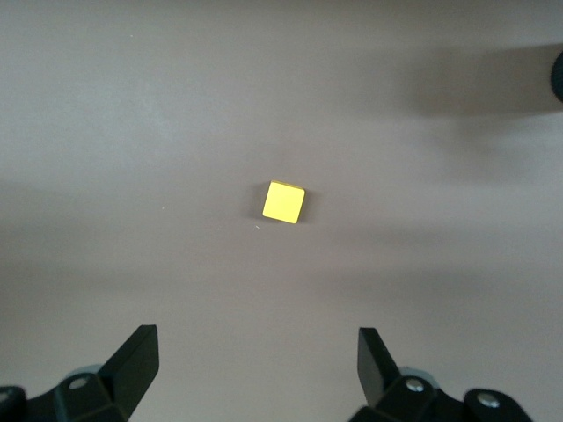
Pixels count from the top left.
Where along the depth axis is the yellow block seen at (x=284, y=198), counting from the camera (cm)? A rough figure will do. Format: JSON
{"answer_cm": 48}

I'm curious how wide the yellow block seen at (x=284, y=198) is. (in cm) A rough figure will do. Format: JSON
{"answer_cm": 5}

